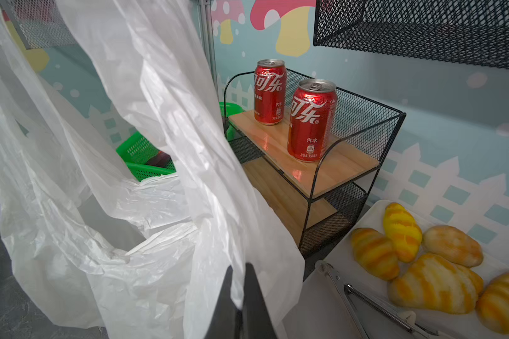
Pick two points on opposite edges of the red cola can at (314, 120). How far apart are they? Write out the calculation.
Real span ~ 6.2 cm
Opposite edges: (290, 116), (332, 123)
Apparent span = sqrt((332 - 290)**2 + (123 - 116)**2) = 43 px
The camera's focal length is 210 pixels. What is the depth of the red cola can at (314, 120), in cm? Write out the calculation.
Distance = focal length * real span / apparent span = 210 * 6.2 / 43 = 30.3 cm
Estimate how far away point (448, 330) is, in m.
0.31
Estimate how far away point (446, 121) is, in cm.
37.4
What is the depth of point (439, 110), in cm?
37.6
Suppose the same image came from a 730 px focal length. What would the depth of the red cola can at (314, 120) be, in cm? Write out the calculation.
Distance = focal length * real span / apparent span = 730 * 6.2 / 43 = 105.3 cm
